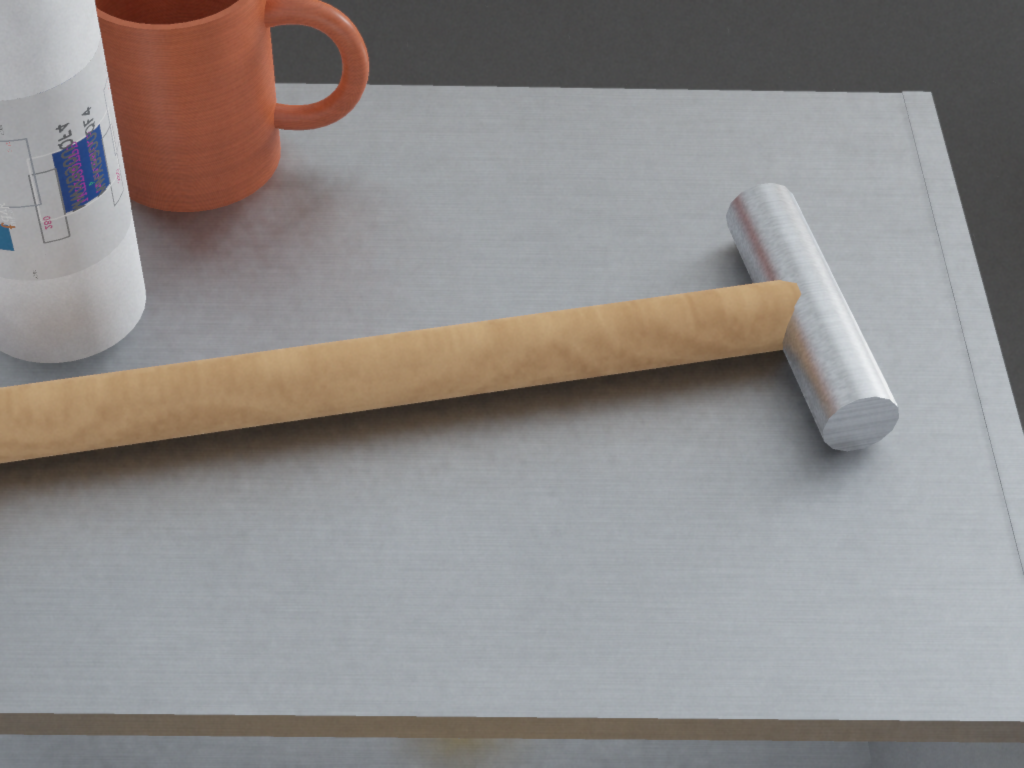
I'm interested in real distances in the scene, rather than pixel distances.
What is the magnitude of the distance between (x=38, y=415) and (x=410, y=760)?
277 millimetres

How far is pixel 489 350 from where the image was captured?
1.968ft

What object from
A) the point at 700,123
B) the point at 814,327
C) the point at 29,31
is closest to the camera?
the point at 29,31

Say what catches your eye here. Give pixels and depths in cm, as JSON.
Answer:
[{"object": "hammer", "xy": [497, 357], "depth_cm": 60.0}]

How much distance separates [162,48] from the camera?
0.624 meters

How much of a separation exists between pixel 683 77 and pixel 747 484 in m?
2.001

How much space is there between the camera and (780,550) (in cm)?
57.4

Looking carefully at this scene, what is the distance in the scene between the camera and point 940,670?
54.4cm

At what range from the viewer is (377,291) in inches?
25.67

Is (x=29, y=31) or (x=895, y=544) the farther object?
(x=895, y=544)

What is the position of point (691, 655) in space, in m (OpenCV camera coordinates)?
(0.055, 0.083, 0.545)

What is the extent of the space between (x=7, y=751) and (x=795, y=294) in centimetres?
40.5

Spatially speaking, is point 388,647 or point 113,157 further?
point 113,157

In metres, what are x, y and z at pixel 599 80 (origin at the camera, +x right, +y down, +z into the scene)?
(0.124, -0.431, 2.521)

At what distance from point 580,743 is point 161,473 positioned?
277 mm

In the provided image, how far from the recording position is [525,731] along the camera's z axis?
0.535m

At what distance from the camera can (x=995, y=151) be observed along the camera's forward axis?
243.3 centimetres

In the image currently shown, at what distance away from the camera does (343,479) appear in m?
0.590
